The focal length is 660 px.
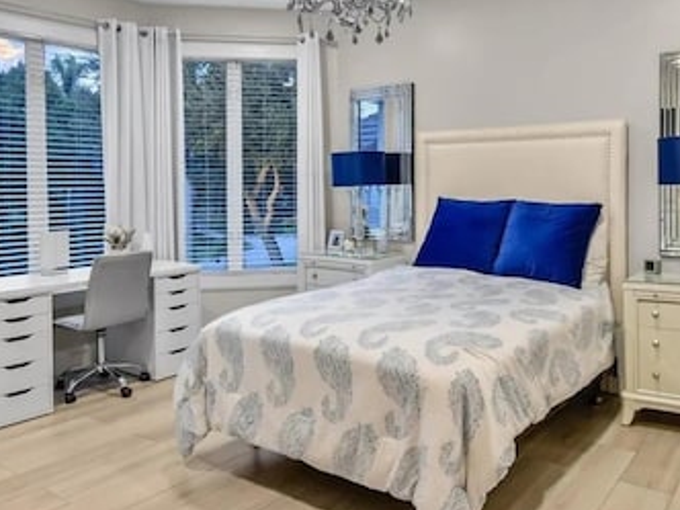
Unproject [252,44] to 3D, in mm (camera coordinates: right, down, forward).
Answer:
(-657, -1626, 5044)

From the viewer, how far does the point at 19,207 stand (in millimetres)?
4397

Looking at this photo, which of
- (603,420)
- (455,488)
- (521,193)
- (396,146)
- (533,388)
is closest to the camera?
(455,488)

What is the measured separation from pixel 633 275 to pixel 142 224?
3278 millimetres

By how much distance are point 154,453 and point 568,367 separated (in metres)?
1.95

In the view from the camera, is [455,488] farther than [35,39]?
No

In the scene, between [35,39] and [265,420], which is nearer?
[265,420]

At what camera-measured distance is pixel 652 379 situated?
3.20 meters

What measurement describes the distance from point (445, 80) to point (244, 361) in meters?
2.56

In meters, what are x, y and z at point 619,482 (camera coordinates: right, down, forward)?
(1.16, 0.94, 2.70)

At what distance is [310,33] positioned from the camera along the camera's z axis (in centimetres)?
490

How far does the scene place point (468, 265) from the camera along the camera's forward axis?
12.4 ft

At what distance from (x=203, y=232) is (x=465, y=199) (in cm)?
209

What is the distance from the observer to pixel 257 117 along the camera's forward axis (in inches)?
204

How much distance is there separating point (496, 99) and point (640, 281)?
1.56 meters

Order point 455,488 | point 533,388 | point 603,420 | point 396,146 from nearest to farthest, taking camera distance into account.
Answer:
point 455,488
point 533,388
point 603,420
point 396,146

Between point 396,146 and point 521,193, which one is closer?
point 521,193

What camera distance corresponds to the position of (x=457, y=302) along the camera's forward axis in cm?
303

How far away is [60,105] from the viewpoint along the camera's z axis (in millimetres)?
4560

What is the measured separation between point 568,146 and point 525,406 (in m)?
1.95

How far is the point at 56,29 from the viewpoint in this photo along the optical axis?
4.42 m

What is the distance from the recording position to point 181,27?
495 cm

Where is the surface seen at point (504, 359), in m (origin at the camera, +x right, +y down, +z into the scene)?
(0.60, 0.37, 2.35)
